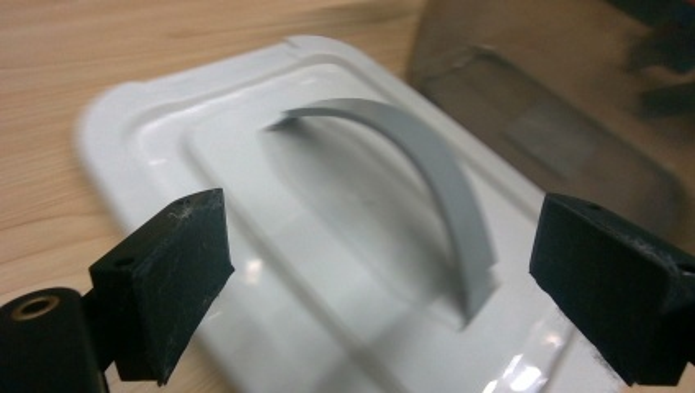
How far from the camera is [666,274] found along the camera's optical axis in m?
0.062

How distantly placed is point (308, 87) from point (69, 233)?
14.0 centimetres

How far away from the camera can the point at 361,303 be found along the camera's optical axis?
0.144 metres

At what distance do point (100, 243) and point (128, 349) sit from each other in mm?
89

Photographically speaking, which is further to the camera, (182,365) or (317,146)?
(317,146)

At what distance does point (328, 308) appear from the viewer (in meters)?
0.140

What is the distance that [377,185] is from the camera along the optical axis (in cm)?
18.3

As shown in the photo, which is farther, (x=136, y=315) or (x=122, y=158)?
(x=122, y=158)

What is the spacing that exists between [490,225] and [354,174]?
2.88 inches

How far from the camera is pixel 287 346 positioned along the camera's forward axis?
0.128 m

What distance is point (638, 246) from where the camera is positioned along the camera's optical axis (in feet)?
0.221

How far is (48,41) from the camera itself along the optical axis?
0.192m

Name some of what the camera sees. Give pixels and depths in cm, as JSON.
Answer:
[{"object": "white lid", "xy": [271, 203], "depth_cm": 16.2}]

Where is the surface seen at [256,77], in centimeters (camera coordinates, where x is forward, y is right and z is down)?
(20.1, -5.1, -6.7)

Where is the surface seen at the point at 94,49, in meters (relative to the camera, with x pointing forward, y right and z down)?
(0.196, -0.141, -0.082)

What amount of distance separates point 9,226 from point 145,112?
0.069 m

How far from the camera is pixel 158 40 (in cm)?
21.3

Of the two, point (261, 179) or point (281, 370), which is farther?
point (261, 179)
